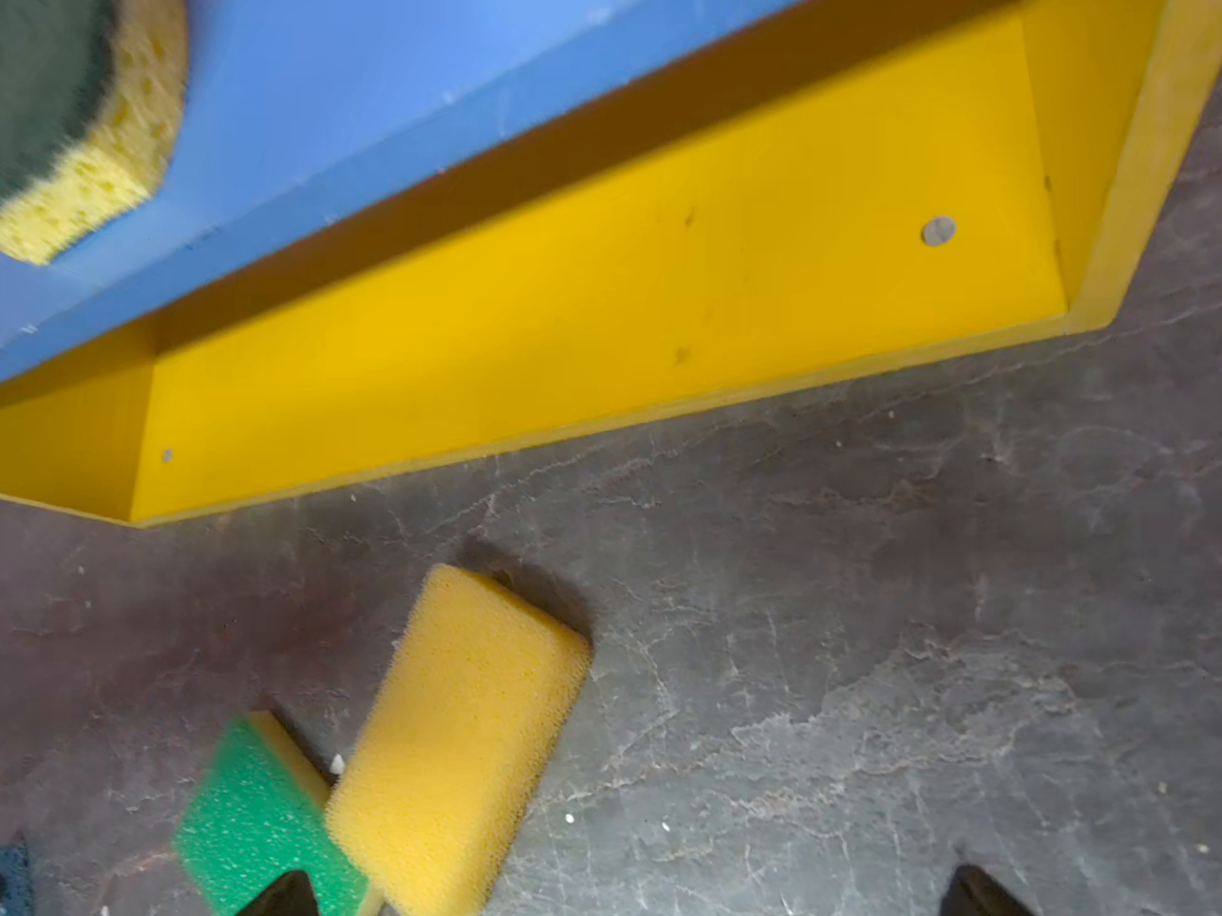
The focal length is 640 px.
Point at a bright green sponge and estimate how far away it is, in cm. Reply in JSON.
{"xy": [253, 826], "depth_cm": 28.5}
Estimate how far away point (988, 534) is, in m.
0.192
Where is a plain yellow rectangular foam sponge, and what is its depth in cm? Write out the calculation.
Position in the image: (488, 671)
Edge pixels: (386, 899), (518, 599)
Size in the image = √((518 - 386)² + (899 - 599)²) = 328 px
True size ≈ 11.4 cm
Distance from the camera = focal length × true size / size in the image = 640 × 11.4 / 328 = 22.2 cm
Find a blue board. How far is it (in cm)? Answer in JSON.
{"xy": [348, 94], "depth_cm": 13.3}
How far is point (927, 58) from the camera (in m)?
0.214
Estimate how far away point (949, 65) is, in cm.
21.0
